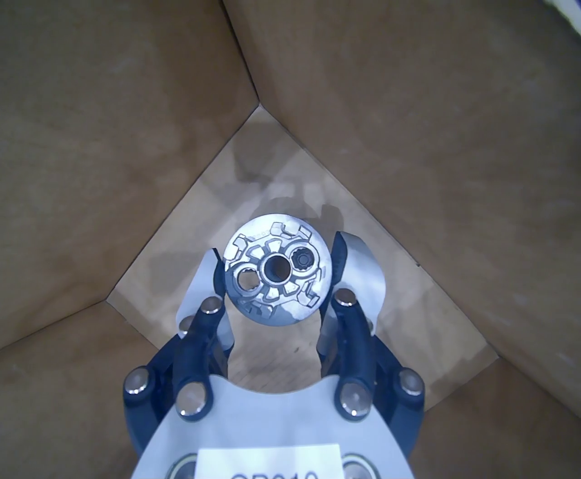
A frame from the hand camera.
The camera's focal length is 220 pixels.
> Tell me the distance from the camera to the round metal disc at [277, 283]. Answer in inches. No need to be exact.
Around 4 inches
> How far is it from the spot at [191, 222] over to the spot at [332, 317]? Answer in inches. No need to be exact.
Around 6 inches
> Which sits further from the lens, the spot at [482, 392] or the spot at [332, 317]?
The spot at [482, 392]
